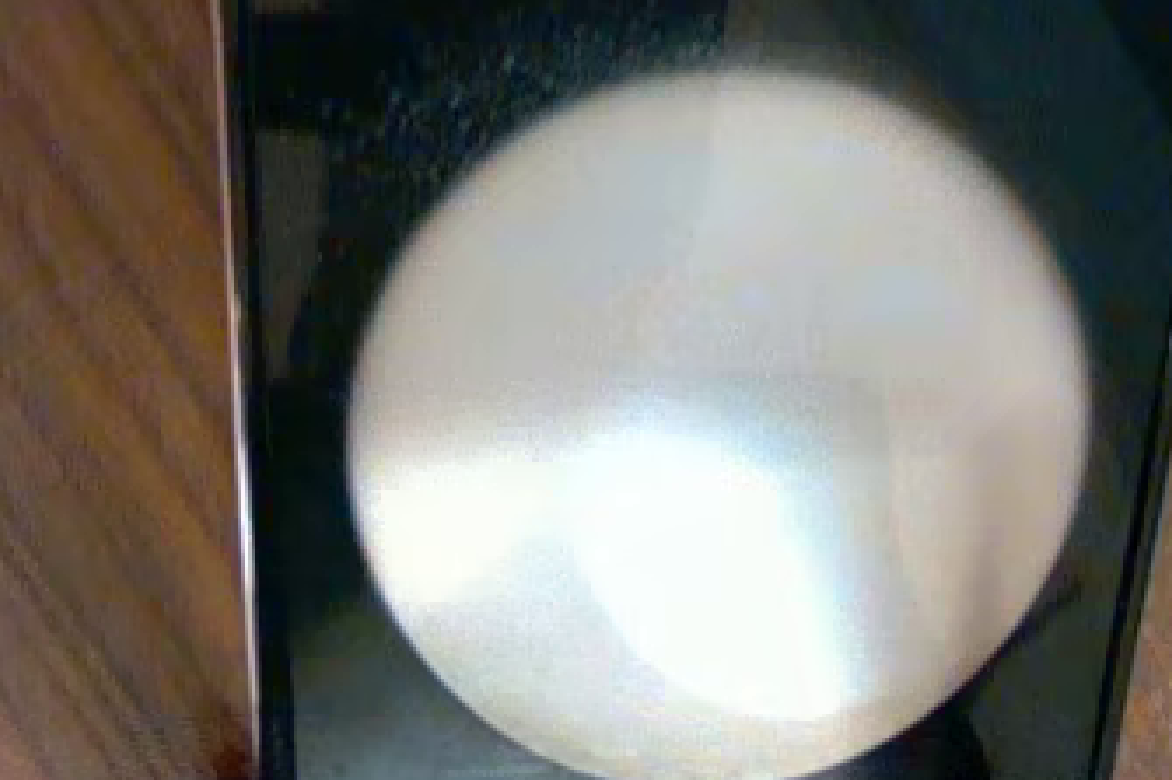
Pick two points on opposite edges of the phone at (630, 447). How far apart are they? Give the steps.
Physical span ≈ 7.5 cm
Edge pixels: (239, 447), (1166, 447)
Span in the image = 1166 - 239 = 927 px
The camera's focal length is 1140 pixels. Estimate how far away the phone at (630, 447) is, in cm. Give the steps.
Distance from the camera = focal length * physical span / span in the image = 1140 * 7.5 / 927 = 9.2 cm
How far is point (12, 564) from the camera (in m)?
0.092
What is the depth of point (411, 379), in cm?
8.3
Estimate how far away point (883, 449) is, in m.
0.086
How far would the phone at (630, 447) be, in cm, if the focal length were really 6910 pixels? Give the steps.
Distance from the camera = focal length * physical span / span in the image = 6910 * 7.5 / 927 = 55.9 cm
